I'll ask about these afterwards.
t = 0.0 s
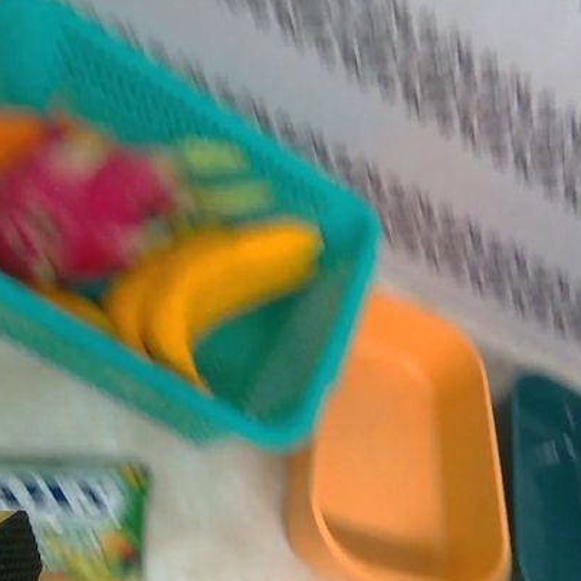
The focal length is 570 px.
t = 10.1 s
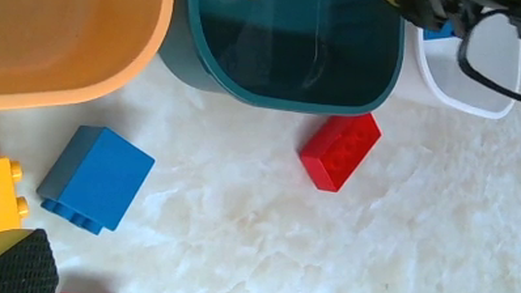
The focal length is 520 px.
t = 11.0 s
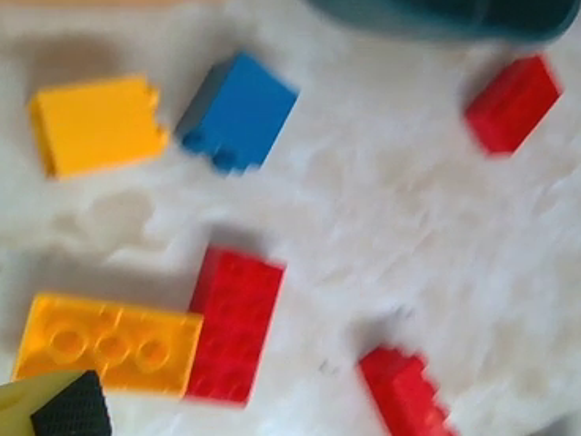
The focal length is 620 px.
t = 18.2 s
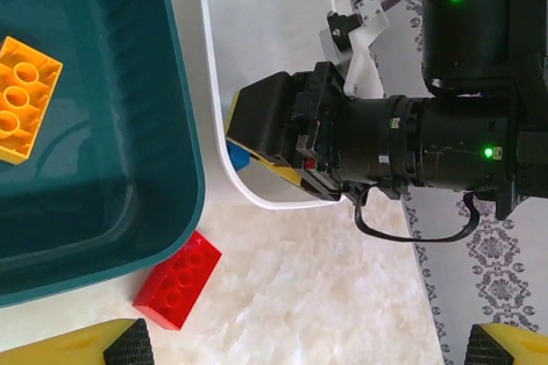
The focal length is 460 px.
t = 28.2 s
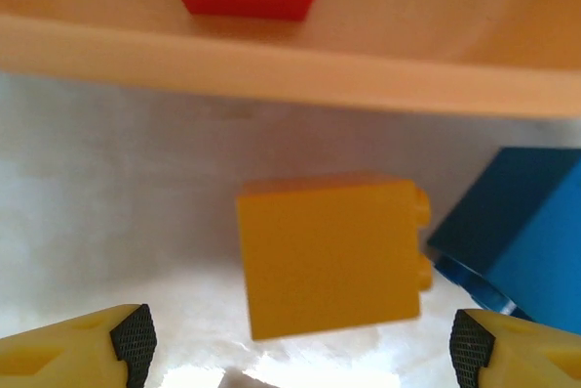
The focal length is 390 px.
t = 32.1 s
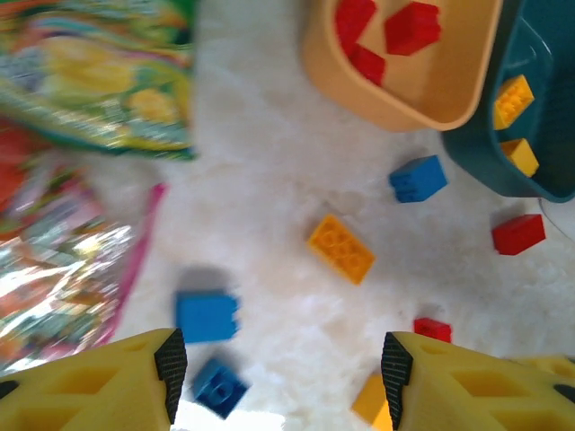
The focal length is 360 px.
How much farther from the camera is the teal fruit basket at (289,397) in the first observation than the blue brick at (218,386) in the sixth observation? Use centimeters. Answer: 11
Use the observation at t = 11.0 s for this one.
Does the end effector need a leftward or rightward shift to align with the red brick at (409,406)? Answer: right
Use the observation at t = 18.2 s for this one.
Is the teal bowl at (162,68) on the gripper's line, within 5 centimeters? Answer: nope
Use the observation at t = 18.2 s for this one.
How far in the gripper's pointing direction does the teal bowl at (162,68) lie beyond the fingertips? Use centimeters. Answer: 23
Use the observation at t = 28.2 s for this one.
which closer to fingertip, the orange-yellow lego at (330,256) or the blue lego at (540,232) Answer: orange-yellow lego
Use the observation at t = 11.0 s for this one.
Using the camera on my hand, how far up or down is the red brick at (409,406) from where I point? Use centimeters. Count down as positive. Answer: 16
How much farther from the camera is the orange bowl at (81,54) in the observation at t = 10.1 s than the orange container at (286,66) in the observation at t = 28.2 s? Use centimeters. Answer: 20
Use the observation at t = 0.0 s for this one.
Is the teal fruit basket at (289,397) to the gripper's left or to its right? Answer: left
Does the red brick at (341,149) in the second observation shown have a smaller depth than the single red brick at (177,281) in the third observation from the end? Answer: nope
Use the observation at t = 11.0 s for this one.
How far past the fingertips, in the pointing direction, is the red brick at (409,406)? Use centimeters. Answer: 15
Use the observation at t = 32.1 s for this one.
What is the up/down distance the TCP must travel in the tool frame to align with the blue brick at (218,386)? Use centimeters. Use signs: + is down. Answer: 15
